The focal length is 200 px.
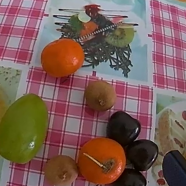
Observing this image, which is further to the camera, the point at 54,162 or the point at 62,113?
the point at 62,113

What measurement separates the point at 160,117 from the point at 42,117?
113 mm

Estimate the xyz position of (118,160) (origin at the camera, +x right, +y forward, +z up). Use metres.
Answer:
(0.019, 0.144, -0.049)

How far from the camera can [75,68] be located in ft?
0.547

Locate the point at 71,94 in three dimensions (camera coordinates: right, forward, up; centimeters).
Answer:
(-1.9, 18.4, -0.1)

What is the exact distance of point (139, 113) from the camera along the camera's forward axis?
0.190 meters

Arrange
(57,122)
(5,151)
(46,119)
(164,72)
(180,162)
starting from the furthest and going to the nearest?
(164,72) → (57,122) → (46,119) → (5,151) → (180,162)

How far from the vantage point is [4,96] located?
171mm

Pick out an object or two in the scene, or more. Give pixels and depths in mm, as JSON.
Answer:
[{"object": "stem", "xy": [101, 164], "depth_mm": 138}]

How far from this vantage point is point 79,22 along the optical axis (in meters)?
0.210

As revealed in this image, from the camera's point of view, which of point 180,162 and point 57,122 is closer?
point 180,162

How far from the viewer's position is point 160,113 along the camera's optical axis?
0.640ft

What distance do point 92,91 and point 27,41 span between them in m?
0.085

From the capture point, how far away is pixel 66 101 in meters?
0.181

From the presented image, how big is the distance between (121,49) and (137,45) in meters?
0.021

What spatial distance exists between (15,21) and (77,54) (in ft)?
0.286

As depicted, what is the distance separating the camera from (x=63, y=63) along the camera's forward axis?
16.2cm

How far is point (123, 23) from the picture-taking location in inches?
8.67
